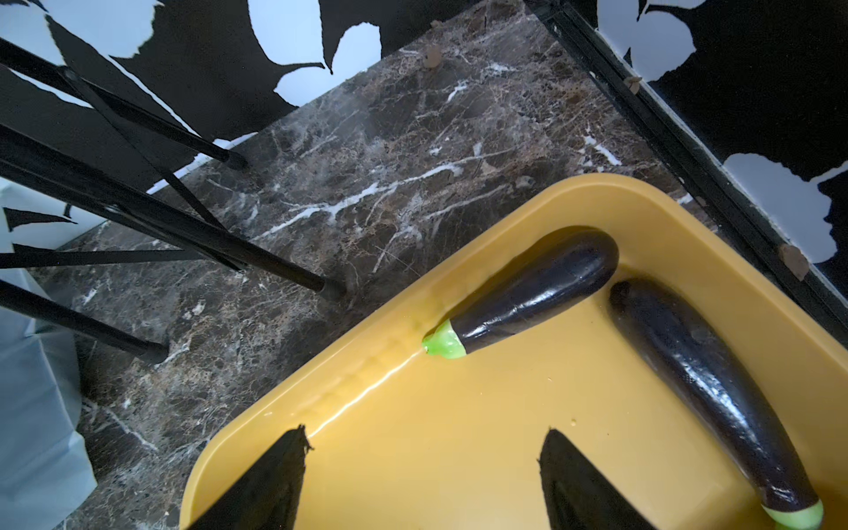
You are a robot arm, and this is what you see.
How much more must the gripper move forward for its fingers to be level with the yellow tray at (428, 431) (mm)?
About 94 millimetres.
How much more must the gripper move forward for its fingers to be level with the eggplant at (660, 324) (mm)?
About 95 millimetres.
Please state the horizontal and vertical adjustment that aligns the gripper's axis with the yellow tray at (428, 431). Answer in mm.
6 millimetres to the right, then 120 millimetres down.
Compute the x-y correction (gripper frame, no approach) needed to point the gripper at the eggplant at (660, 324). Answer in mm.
154 millimetres to the right, then 25 millimetres down.
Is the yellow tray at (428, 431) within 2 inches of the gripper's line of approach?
No.
